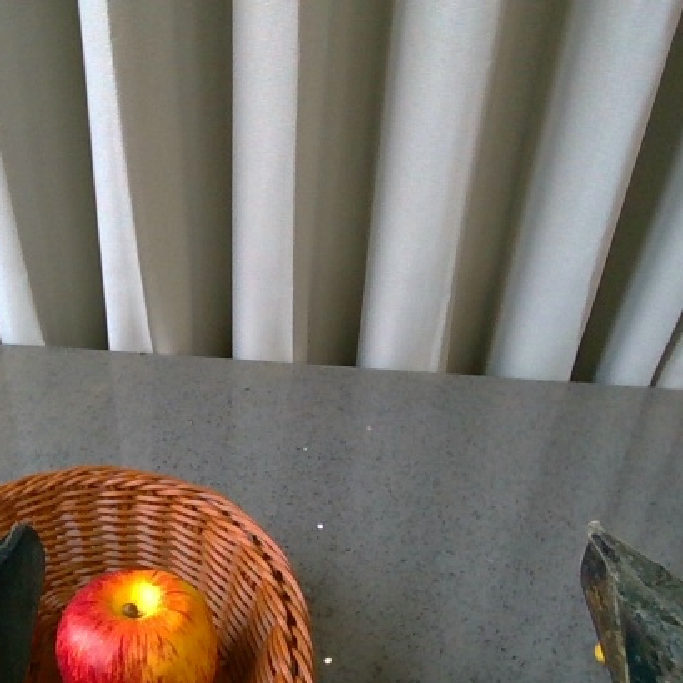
Before grasping the wicker basket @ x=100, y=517, does the gripper need to go left? Yes or no? -> Yes
In the wrist camera's image, what's the vertical gap between the apple @ x=137, y=637 and the gripper's pointing direction (millimeters)? -> 158 down
Please say if the apple @ x=137, y=637 is on the left or right of the tool. -> left
Tell me the along-axis distance from the gripper's tips to the apple @ x=137, y=637. Measure in millimeters. Number only. -> 120
